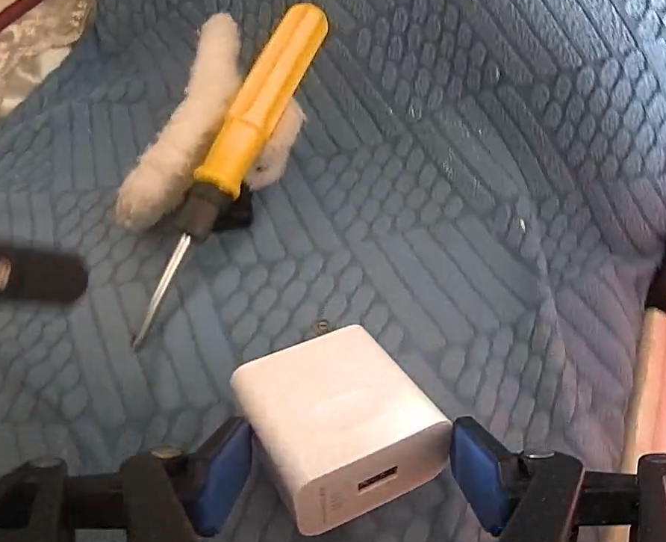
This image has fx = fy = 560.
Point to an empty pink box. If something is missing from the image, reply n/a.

n/a

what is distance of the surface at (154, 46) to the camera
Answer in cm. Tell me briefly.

28.2 centimetres.

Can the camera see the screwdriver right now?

Yep

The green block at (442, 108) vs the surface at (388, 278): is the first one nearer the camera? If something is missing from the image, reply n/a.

n/a

